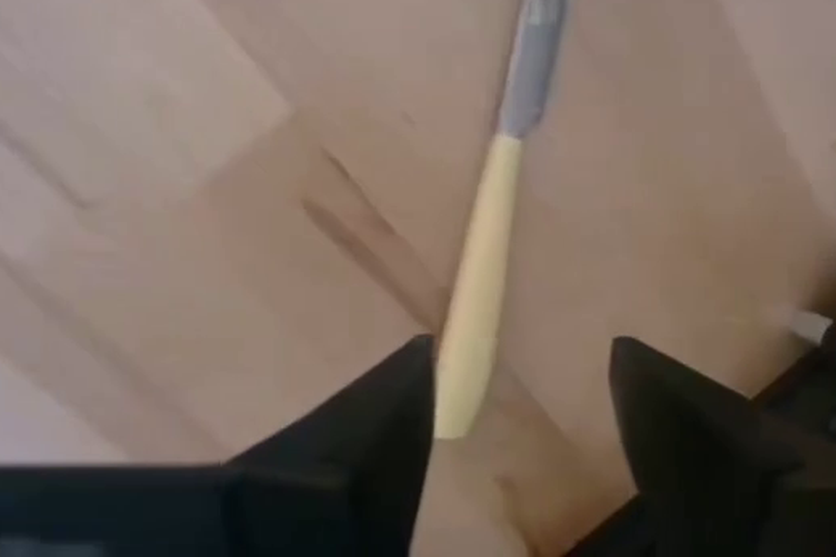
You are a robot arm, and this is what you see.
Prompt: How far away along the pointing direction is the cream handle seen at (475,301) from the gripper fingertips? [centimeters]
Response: 8.0 centimeters.

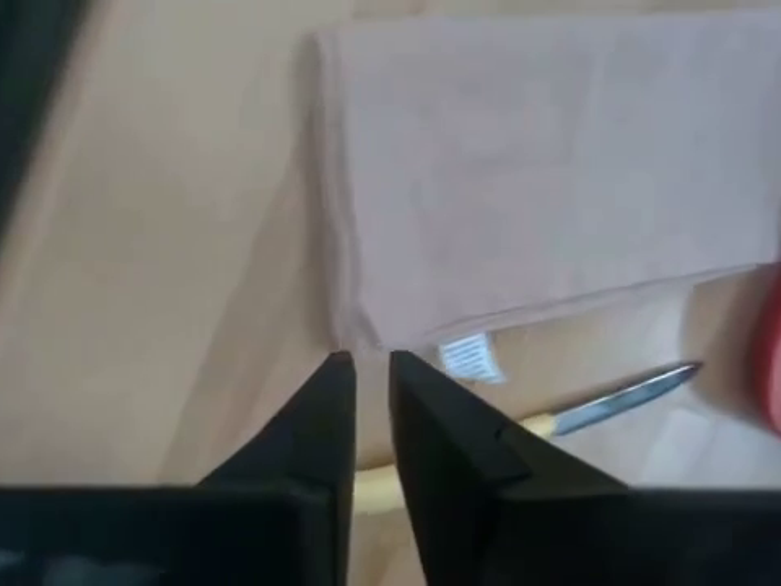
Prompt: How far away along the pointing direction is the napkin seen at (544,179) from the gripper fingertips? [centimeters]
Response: 11.5 centimeters.

